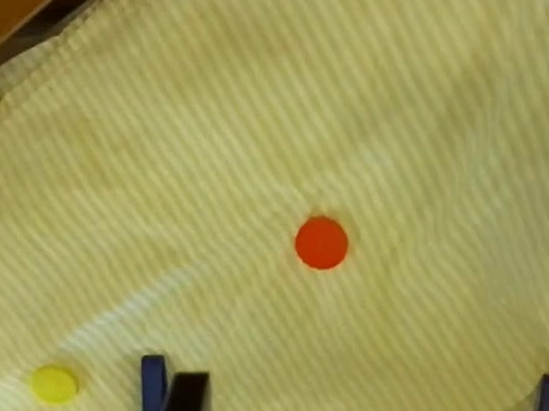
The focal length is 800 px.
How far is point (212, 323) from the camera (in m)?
0.52
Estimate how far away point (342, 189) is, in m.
0.47
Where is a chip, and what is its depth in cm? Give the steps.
Pixel: (320, 243)
Edges: (303, 225), (340, 262)
Apparent span = sqrt((340 - 303)**2 + (262 - 225)**2) = 52 px
Physical span ~ 3.3 cm
Distance from the camera = focal length * physical span / apparent span = 800 * 3.3 / 52 = 50.8 cm
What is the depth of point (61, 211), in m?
0.50
